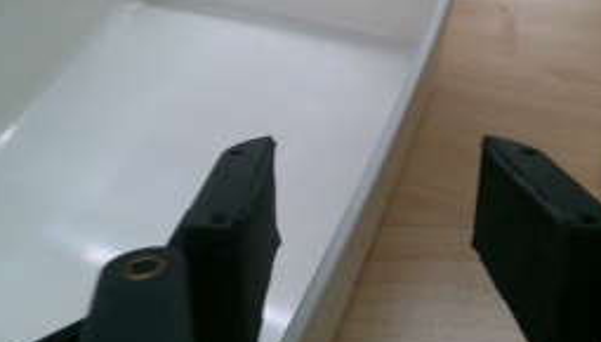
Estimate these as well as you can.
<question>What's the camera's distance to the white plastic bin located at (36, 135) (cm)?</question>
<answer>25.4cm</answer>
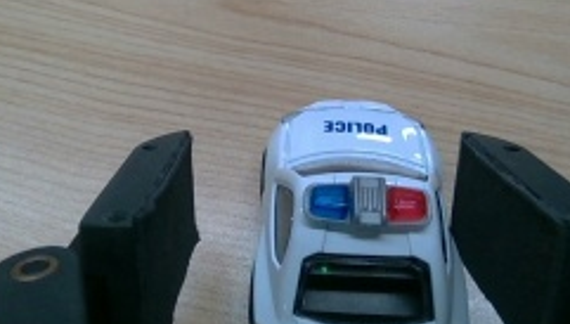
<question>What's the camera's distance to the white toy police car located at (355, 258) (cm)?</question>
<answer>9.1cm</answer>
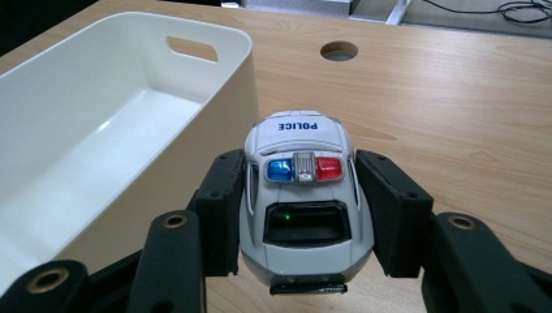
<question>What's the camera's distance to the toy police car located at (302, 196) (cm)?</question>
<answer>8.5cm</answer>
